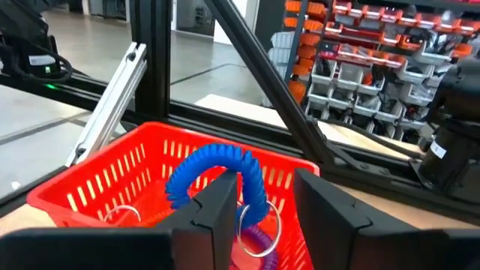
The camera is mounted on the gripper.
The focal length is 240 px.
Only counting the approach direction, the red basket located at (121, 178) is forward of the fingertip plane by 7 cm.
To be aimed dead at the red basket, I should move in my camera view down.
For the fingers to line up with the red basket, the hand should shift 10 cm left.
